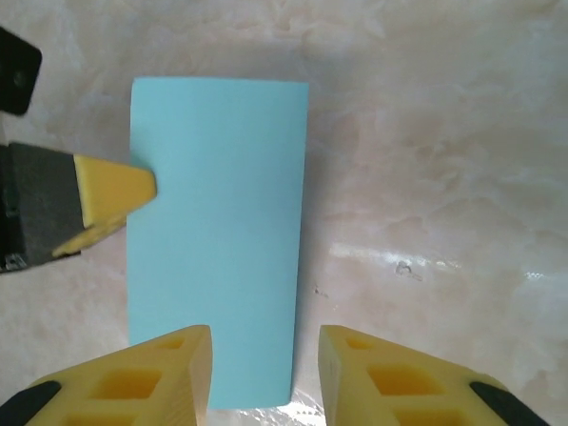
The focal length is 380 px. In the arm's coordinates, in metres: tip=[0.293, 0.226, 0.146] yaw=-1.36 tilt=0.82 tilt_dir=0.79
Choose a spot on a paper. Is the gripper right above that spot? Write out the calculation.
Paper: pixel (213, 245)
Going straight down, the gripper lands at: (387, 306)
Offset right in the picture ≈ -0.070 m
Offset up in the picture ≈ 0.033 m
Picture right, in the arm's axes = (cos(yaw), sin(yaw)) = (cos(-1.36), sin(-1.36)) = (0.209, -0.978)
Picture up, in the arm's axes = (-sin(yaw), cos(yaw)) = (0.978, 0.209)
Move = offset right × picture right + offset up × picture up = -0.070 × (0.209, -0.978) + 0.033 × (0.978, 0.209) = (0.018, 0.075) m
New position = tip + move = (0.293, 0.226) + (0.018, 0.075) = (0.311, 0.301) m
Length of the move = √(0.018² + 0.075²) = 0.077 m
Lined up (within 0.02 m)? 0.077 ≥ 0.02, so no
